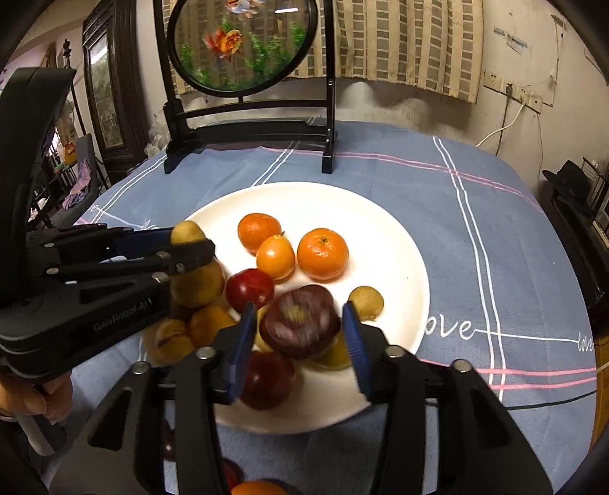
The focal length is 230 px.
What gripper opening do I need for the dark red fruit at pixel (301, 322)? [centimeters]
3.8 centimetres
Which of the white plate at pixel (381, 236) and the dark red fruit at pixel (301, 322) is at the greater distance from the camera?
the white plate
